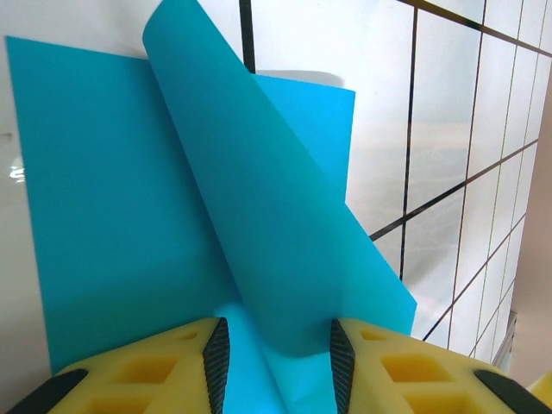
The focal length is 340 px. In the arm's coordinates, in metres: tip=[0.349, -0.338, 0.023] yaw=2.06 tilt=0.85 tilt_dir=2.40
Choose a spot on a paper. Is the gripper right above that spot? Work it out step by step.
Paper: at (285, 216)
Going straight down, the gripper lands at: (279, 333)
Gap right in the picture ≈ -0.005 m
Gap up in the picture ≈ 0.035 m
Picture right, in the arm's axes = (cos(yaw), sin(yaw)) = (cos(2.06), sin(2.06)) = (-0.470, 0.883)
Picture up, in the arm's axes = (-sin(yaw), cos(yaw)) = (-0.883, -0.470)
Move = gap right × picture right + gap up × picture up = -0.005 × (-0.470, 0.883) + 0.035 × (-0.883, -0.470) = (-0.029, -0.021) m
Goal = tip + move = (0.349, -0.338) + (-0.029, -0.021) = (0.320, -0.359) m
Distance to move = √((-0.029)² + (-0.021)²) = 0.036 m
Lined up (within 0.02 m)? 0.036 ≥ 0.02, so no
